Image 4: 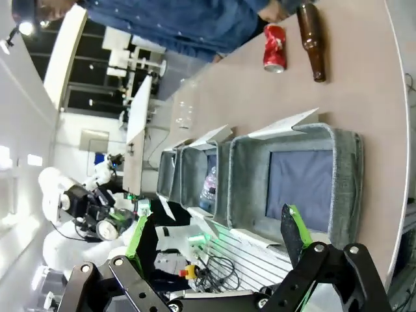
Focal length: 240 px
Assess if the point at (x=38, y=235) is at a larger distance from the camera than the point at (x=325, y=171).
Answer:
yes
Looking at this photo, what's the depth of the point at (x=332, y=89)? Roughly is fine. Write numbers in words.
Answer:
forty-two centimetres
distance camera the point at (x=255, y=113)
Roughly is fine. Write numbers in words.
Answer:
sixty-five centimetres
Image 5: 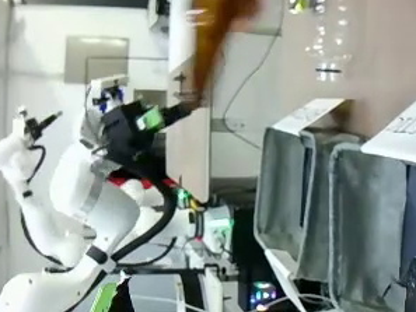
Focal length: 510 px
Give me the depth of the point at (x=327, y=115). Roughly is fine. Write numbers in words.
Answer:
eighty-five centimetres
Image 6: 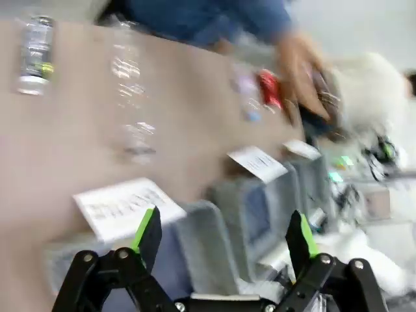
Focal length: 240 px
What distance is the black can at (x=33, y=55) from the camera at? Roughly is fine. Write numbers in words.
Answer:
twenty-four centimetres
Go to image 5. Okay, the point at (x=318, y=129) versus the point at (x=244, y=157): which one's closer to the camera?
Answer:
the point at (x=318, y=129)
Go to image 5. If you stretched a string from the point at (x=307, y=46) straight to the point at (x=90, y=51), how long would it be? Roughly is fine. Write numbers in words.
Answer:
five hundred twenty-eight centimetres
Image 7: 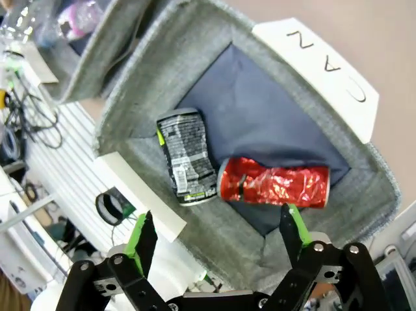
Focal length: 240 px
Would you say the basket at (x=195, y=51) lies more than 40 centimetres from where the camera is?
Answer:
no
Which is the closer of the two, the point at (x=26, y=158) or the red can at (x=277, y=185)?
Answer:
the red can at (x=277, y=185)
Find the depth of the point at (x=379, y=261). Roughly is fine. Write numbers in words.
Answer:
one hundred eleven centimetres
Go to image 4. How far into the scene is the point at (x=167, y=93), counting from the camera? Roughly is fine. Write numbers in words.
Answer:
four hundred forty-three centimetres
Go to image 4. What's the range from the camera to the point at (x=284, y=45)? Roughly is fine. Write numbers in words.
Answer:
fifty-five centimetres
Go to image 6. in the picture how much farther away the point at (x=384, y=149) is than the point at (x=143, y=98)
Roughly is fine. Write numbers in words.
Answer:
twenty-two centimetres
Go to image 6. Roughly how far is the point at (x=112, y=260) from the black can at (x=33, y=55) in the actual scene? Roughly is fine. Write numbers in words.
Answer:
thirty-one centimetres
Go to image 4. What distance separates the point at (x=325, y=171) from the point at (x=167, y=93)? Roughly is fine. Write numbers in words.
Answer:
four hundred thirty-five centimetres
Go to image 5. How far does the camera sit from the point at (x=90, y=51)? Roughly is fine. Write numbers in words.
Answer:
five hundred eighty-nine centimetres
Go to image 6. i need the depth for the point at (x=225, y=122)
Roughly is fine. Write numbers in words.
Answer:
sixty centimetres
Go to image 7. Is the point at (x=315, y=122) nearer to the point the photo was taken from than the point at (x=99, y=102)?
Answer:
yes
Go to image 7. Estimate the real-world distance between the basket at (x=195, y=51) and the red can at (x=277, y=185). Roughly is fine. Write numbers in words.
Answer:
eighteen centimetres
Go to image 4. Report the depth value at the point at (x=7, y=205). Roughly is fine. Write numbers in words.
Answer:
two hundred thirty-two centimetres
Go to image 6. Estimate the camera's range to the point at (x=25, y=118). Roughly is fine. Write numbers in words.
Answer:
twenty-seven centimetres
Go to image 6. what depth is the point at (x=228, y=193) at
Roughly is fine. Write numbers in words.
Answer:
forty-six centimetres
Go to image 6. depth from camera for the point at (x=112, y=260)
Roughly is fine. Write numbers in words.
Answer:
ten centimetres
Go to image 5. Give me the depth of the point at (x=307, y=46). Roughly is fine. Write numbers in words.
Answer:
ninety-seven centimetres
